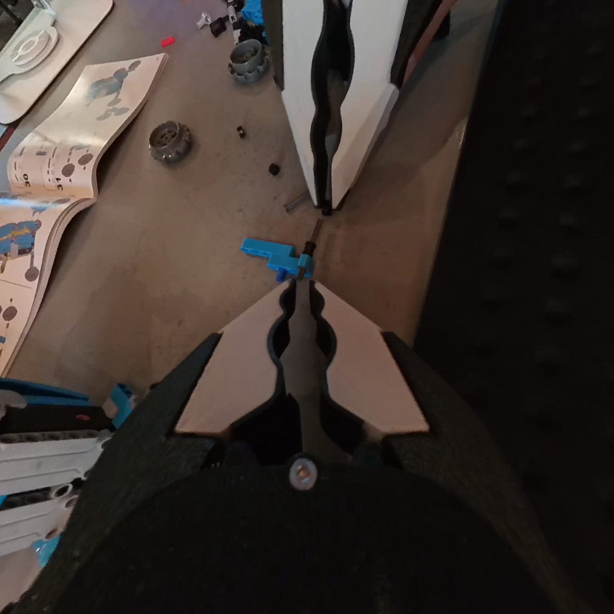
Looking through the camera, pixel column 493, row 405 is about 4.2 inches away.
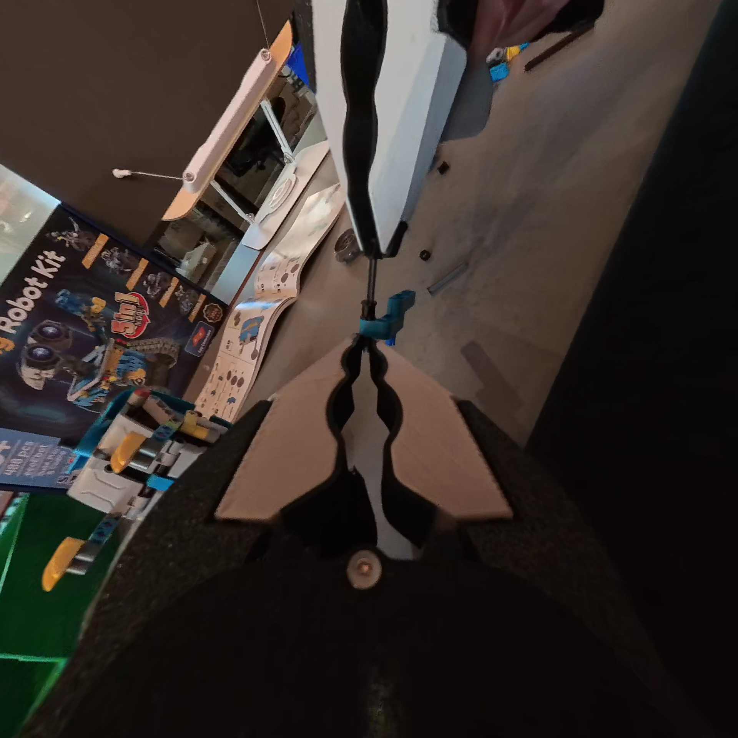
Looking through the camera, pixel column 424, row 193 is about 11.3 inches away.
